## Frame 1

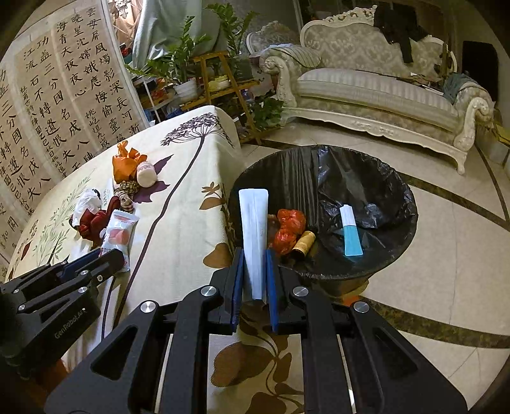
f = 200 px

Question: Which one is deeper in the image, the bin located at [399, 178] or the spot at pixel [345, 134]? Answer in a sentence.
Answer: That's the spot at pixel [345, 134].

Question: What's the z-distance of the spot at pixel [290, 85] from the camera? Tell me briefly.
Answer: Depth: 132.0 centimetres.

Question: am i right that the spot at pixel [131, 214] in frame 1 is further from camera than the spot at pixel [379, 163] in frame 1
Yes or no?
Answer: no

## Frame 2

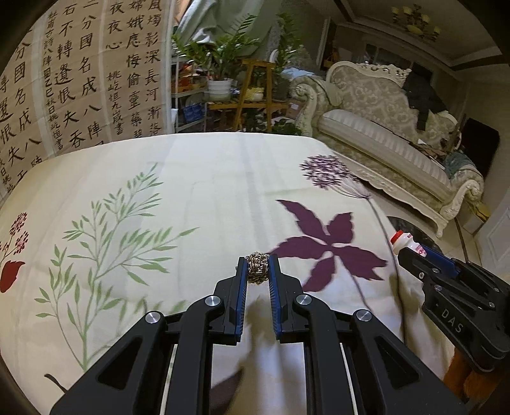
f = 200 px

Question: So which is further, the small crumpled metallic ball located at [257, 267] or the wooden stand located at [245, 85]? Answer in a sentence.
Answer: The wooden stand, it's more distant.

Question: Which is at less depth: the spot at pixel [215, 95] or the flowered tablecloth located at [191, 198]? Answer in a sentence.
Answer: I'd say the flowered tablecloth located at [191, 198].

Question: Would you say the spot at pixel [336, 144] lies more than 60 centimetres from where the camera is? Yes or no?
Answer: yes

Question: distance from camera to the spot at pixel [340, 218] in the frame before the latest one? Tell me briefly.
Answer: Somewhere near 27.8 centimetres.

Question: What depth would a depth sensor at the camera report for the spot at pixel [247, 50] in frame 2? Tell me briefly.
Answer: About 107.0 centimetres.

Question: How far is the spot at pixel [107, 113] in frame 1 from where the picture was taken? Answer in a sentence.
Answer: Its depth is about 75.8 centimetres.

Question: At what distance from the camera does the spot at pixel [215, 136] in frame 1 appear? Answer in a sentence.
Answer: The spot at pixel [215, 136] in frame 1 sits about 27.7 centimetres away.

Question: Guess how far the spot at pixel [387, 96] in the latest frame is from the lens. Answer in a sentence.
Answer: The spot at pixel [387, 96] in the latest frame sits about 135.6 centimetres away.

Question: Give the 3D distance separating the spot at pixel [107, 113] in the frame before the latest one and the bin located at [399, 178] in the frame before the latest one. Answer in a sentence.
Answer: It's about 123.6 centimetres.

